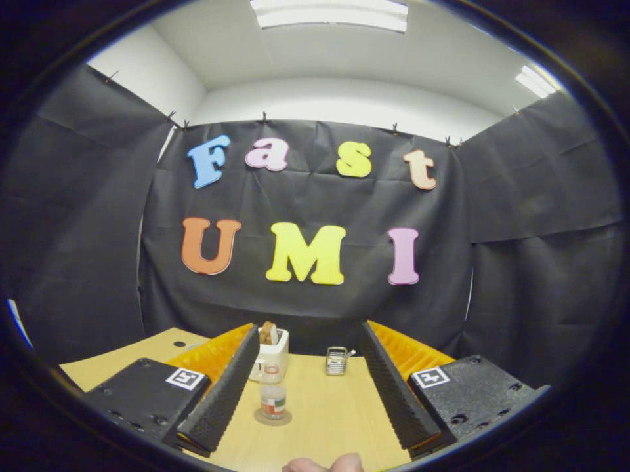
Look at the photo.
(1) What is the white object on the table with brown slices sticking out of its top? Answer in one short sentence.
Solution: It looks like a toaster with slices of bread in it.
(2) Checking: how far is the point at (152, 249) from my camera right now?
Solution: 0.923 m
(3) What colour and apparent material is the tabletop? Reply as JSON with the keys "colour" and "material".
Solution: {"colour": "light tan", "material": "wood"}
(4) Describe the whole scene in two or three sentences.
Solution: A fisheye view shows two black and orange gripper jaws reaching over a table with a few small items on it. Behind the table hang black cloth backdrops, with colourful letters spelling "Fast UMI" on the central one. Ceiling lights shine above, and part of a person's fingers shows at the bottom edge.
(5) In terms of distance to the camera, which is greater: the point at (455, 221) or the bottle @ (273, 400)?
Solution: The point at (455, 221)
